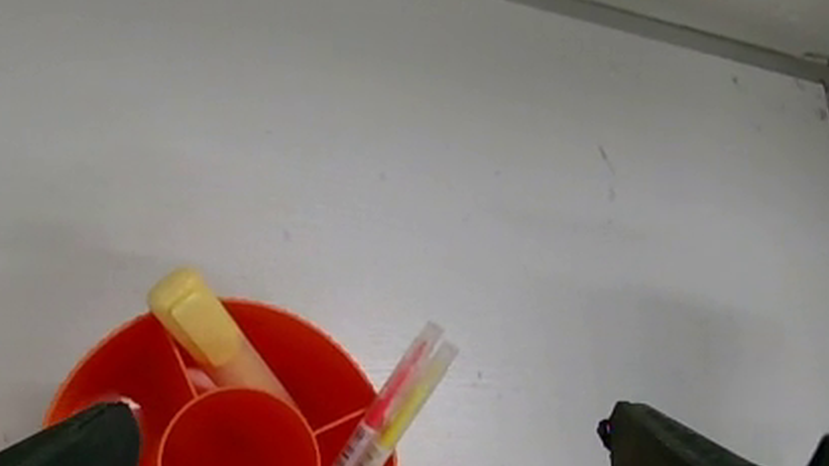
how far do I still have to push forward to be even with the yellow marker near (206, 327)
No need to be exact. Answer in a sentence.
To be level with the yellow marker near (206, 327), the gripper must still advance 12 cm.
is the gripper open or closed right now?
It's open, with the two dark tips well apart.
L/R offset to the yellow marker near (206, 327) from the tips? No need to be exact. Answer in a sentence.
The side-to-side move that centers the gripper on the yellow marker near (206, 327) is 7 cm to the left.
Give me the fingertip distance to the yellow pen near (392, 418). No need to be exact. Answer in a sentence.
The gap from the gripper tips to the yellow pen near (392, 418) is around 19 cm.
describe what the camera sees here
A round orange-red divided holder with a few pens or markers in it sits on a pale grey surface, with dark gripper tips at the bottom edge.
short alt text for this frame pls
Wrist view of a desk organizer
